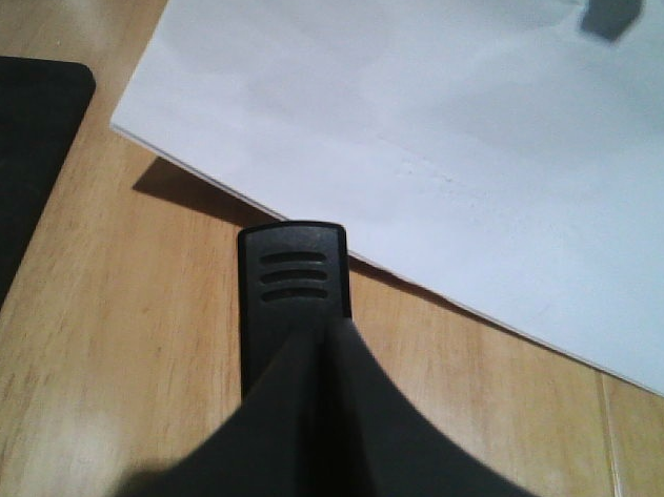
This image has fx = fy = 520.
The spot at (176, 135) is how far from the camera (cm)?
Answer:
23.1 cm
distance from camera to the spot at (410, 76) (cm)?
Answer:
27.2 cm
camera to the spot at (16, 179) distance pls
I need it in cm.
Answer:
26.0 cm
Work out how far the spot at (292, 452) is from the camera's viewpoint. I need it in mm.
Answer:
69 mm
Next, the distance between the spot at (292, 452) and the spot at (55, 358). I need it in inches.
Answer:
7.6 in
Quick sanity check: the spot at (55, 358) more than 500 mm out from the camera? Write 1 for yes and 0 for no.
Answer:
0
